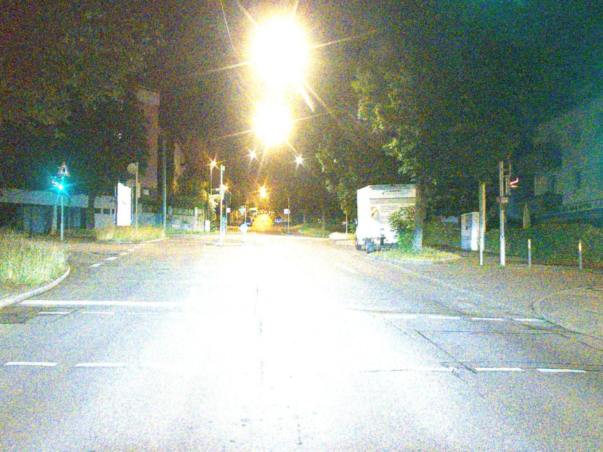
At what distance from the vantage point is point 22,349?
807 centimetres

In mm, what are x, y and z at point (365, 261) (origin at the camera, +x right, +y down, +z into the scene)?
(2454, 1310, 27150)

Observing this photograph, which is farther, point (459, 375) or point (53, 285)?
point (53, 285)

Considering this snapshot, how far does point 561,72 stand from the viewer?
91.7ft

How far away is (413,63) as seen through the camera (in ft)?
87.5

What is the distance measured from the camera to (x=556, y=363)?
7869mm

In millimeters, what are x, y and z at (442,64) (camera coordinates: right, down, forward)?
(5013, -5476, 24989)

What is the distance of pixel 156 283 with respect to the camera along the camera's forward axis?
1658 cm

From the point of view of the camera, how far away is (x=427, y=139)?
2630 cm

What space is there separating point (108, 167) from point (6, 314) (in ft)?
124

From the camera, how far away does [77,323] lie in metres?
10.1

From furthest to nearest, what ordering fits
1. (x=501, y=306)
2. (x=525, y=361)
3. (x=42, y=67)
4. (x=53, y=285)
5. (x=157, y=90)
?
(x=157, y=90)
(x=42, y=67)
(x=53, y=285)
(x=501, y=306)
(x=525, y=361)

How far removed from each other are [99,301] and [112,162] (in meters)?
36.3

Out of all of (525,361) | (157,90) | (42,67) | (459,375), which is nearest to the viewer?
(459,375)

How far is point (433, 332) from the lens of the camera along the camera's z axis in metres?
9.91

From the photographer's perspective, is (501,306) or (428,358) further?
(501,306)

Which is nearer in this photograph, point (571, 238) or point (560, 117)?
point (571, 238)

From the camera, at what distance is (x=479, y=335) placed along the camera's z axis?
9.67m

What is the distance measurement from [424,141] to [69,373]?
2114cm

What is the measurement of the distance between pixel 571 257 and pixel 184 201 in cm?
4951

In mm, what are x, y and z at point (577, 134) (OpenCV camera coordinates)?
(16666, -5306, 42794)

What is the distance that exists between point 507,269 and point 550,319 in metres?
10.6

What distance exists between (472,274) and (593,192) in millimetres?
23430
